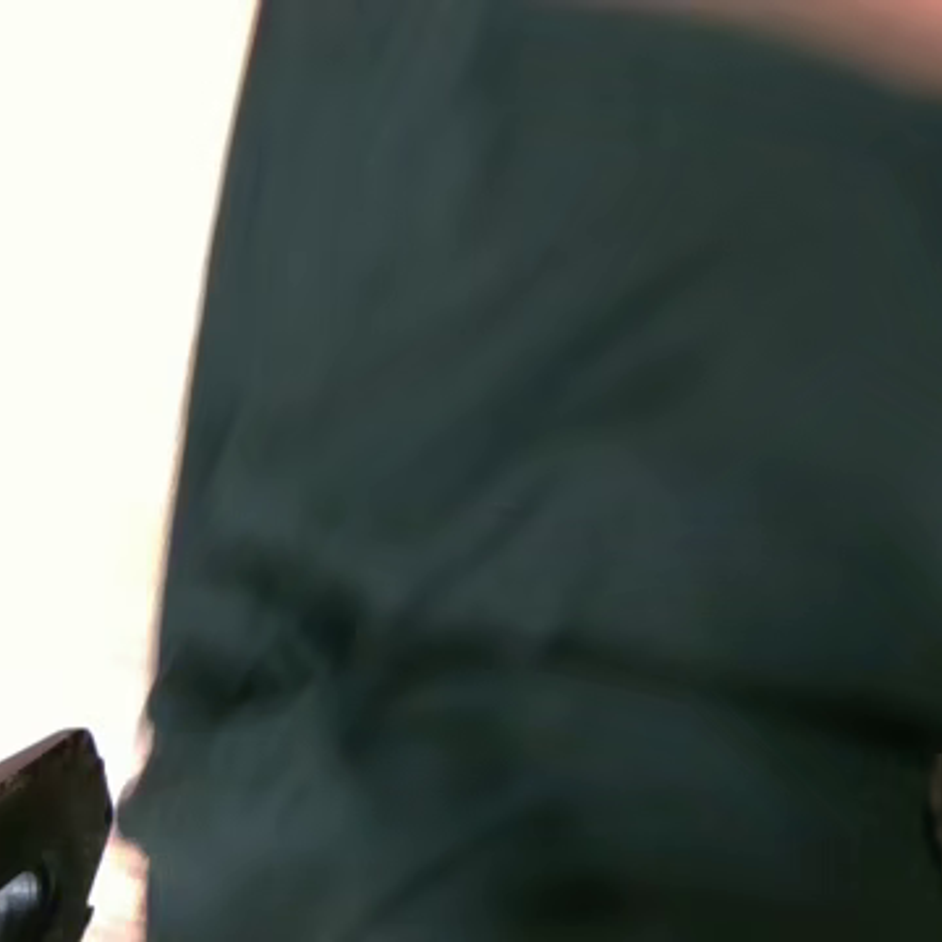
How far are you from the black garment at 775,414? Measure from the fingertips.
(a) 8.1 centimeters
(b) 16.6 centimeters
b
